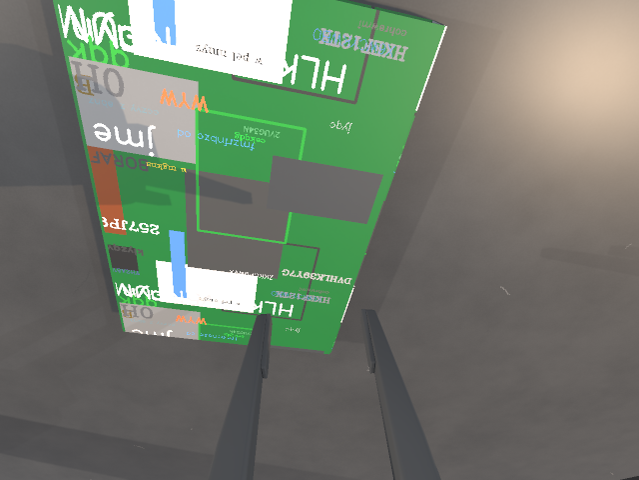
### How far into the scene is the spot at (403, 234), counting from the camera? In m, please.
0.202

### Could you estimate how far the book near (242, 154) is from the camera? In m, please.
0.156

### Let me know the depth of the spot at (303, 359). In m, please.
0.274

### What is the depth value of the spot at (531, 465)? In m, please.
0.398

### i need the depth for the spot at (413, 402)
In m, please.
0.314

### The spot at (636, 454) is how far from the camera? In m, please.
0.383

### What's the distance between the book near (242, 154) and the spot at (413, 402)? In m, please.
0.265

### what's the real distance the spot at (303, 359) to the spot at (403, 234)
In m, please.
0.132

